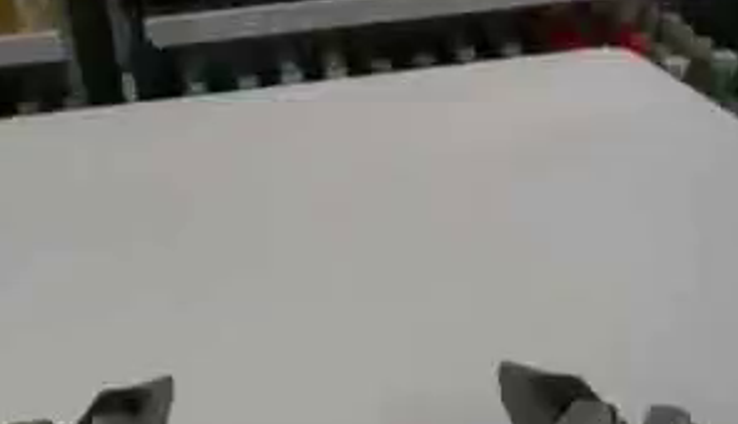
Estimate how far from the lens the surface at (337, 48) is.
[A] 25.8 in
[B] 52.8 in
B
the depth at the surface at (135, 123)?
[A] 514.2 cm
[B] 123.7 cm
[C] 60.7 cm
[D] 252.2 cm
C
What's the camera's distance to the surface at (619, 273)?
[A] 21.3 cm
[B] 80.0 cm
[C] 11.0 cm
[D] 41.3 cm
D
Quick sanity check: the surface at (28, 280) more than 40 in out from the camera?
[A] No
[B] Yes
A
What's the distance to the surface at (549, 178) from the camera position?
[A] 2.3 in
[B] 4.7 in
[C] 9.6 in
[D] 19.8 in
D
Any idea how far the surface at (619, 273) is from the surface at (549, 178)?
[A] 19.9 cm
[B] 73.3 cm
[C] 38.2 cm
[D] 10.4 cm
D
